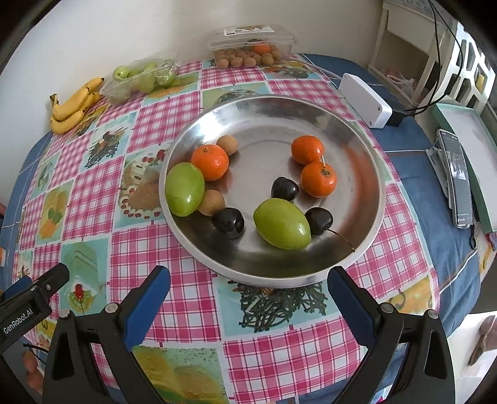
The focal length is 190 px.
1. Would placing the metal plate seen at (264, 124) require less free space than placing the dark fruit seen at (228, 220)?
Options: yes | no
no
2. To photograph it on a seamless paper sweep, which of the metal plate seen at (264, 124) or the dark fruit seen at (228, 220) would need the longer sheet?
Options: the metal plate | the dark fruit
the metal plate
